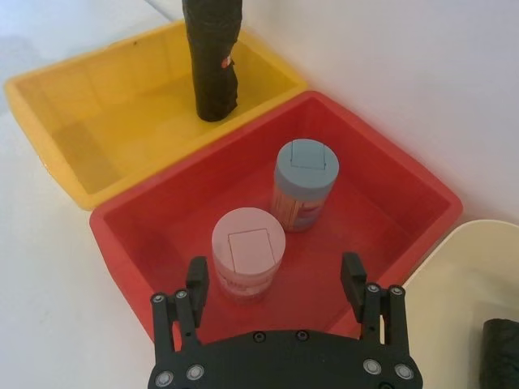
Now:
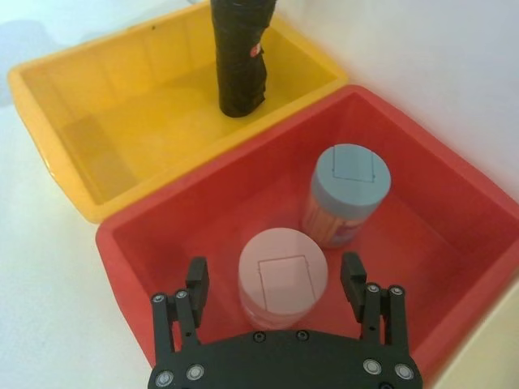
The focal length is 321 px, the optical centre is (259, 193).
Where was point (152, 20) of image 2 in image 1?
[134, 37]
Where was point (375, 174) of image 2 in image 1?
[325, 163]
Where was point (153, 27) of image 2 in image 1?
[135, 43]
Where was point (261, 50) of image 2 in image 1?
[232, 62]
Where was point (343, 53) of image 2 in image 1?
[303, 64]
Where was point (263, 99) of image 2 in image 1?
[236, 105]
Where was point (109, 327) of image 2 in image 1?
[101, 306]
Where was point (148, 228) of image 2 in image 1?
[135, 214]
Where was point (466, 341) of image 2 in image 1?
hidden
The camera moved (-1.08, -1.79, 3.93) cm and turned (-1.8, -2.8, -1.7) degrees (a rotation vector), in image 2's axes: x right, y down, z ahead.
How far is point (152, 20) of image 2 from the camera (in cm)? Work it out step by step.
In image 1: (134, 37)
Lens distortion: small
Corrected for the turn = (134, 37) rotated by (1.8, 2.8, 1.7) degrees = (155, 24)
Parallax in y = 24 − 20 = 4 px, too small to triangulate
Estimated depth ≈ 31.6 cm
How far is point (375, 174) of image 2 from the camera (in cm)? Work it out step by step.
In image 1: (325, 163)
Lens distortion: small
Corrected for the turn = (325, 163) rotated by (1.8, 2.8, 1.7) degrees = (343, 155)
Parallax in x = 343 − 375 = -32 px
Pixels from centre = 343 − 259 = 84 px
Depth = (focal length × move right − pixels from centre × move ahead) / parallax = (321 × (-1.08) − 84 × 3.93) / (-32) = (-346.68 − 330.12) / (-32) = -676.8 / (-32) = 21.1 cm
